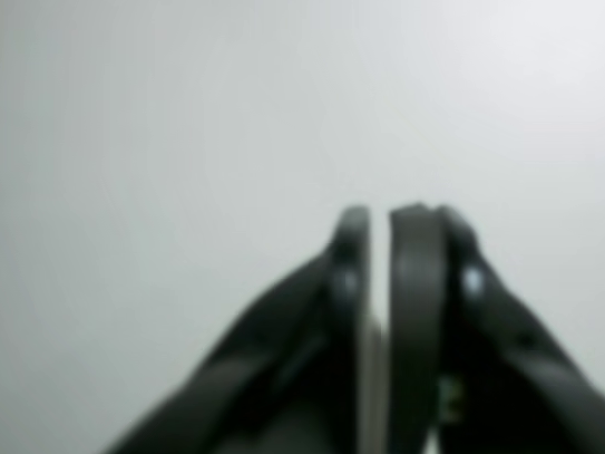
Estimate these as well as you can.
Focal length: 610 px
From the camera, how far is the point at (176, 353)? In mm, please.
about 157 mm

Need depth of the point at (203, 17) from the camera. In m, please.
about 0.165 m

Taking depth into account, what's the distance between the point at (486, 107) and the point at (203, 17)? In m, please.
about 0.075 m

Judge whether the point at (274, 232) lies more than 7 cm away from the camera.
yes

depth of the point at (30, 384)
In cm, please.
about 16.4 cm

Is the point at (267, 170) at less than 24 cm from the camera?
yes

